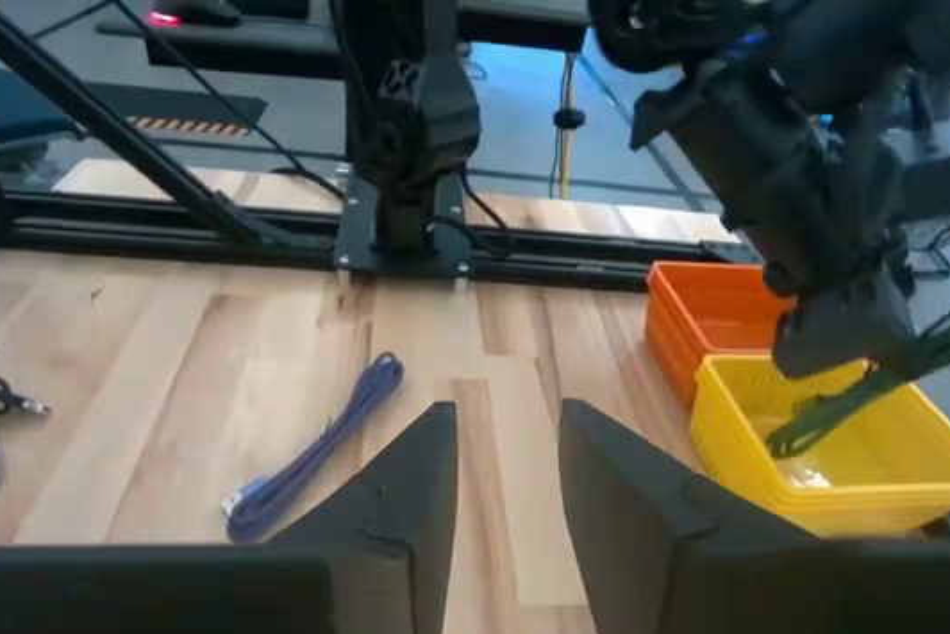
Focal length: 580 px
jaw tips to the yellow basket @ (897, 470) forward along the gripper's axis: 247mm
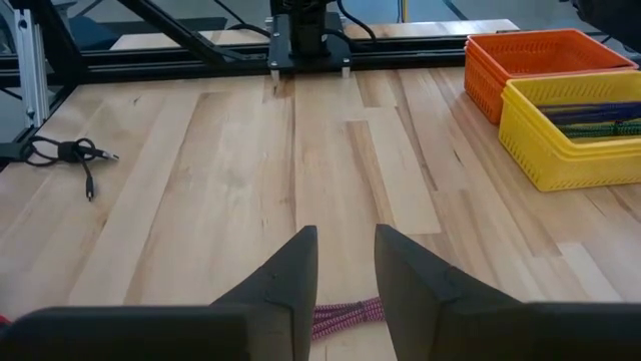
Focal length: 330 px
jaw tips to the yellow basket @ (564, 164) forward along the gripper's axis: 179mm
